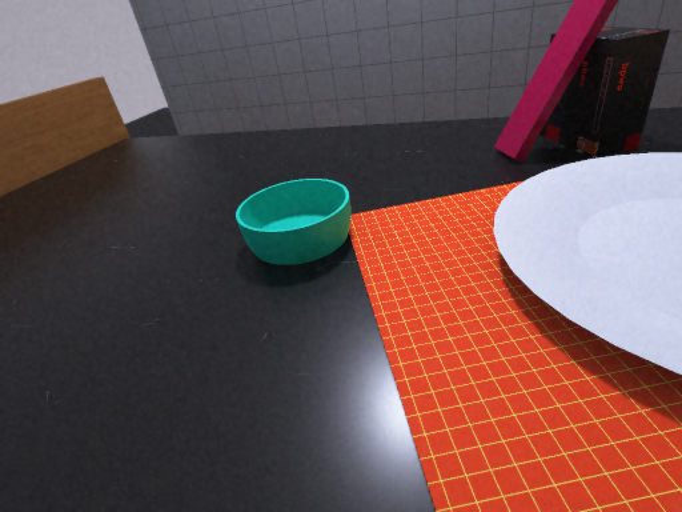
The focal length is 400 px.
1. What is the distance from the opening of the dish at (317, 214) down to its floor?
Approximately 3 cm.
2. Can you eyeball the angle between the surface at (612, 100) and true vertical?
Approximately 1°.
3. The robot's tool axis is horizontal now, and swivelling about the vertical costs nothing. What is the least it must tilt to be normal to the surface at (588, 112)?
Approximately 0°.
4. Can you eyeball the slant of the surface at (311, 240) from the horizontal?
Approximately 85°.
